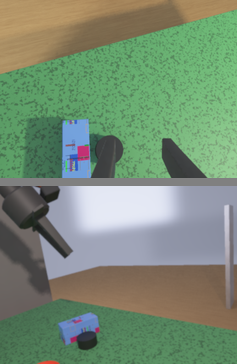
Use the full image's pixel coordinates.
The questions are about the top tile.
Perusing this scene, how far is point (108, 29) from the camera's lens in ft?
4.011

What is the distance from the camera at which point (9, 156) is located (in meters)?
0.325

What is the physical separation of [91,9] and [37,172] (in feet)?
3.822

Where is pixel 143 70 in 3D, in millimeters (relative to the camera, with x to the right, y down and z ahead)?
(61, -46, 440)

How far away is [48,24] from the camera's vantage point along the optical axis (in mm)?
1144

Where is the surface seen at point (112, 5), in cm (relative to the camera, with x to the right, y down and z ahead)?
(-4.4, -61.0, 130.2)

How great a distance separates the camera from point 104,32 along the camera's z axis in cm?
120.6

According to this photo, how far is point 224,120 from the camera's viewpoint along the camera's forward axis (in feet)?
1.432

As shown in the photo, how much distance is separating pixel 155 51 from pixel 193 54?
111mm

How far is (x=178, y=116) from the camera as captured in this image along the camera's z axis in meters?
0.417

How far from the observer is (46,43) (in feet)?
3.600

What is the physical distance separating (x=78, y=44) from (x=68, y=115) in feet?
2.793

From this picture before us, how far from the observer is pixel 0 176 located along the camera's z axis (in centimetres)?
31.3
